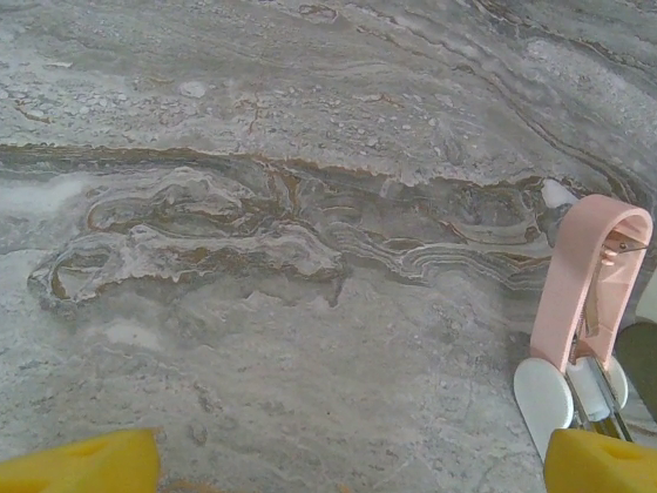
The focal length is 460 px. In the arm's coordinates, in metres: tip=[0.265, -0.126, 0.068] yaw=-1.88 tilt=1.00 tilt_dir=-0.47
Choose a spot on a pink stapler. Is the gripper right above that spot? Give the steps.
Pink stapler: at (571, 384)
Going straight down, the gripper lands at: (307, 487)
Offset right in the picture: about 0.083 m
Offset up in the picture: about 0.032 m
Picture right, in the arm's axes = (cos(yaw), sin(yaw)) = (cos(-1.88), sin(-1.88)) = (-0.304, -0.953)
Picture up, in the arm's axes = (-sin(yaw), cos(yaw)) = (0.953, -0.304)
Move = offset right * picture right + offset up * picture up = 0.083 * (-0.304, -0.953) + 0.032 * (0.953, -0.304) = (0.005, -0.089) m
New position = tip + move = (0.265, -0.126) + (0.005, -0.089) = (0.270, -0.215) m
Distance to move = sqrt(0.005^2 + (-0.089)^2) = 0.089 m
Lined up (within 0.02 m)? 0.089 >= 0.02, so no
